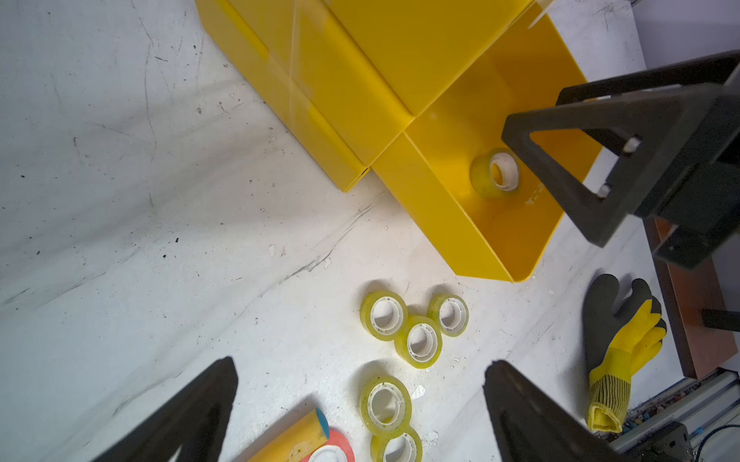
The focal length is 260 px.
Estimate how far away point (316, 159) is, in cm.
26.7
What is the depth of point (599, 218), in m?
0.129
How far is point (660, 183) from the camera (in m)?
0.113
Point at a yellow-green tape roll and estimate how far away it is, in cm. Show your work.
Pixel: (384, 312)
Endpoints: (362, 302), (402, 325)
Size in pixels = √((402 − 362)² + (325 − 302)²) = 46 px
Physical size ≈ 4.8 cm
Depth = focal length × physical size / size in pixels = 260 × 4.8 / 46 = 27.1 cm
